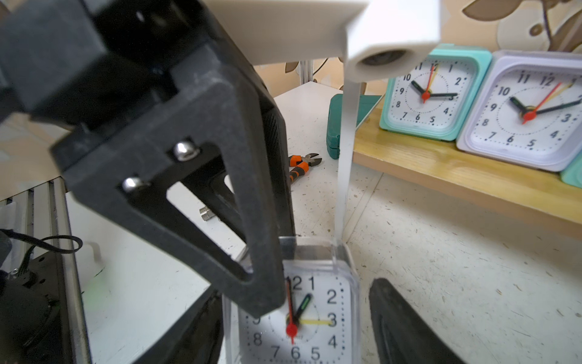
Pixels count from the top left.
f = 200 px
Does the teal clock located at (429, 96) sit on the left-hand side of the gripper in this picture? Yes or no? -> no
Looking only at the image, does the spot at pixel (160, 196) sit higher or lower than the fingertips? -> higher
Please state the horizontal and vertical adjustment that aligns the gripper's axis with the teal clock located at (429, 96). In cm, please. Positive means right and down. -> (10.1, -7.0)
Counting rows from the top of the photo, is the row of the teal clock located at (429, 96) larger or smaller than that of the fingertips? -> smaller
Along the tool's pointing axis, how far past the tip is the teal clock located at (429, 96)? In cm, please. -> 10.4
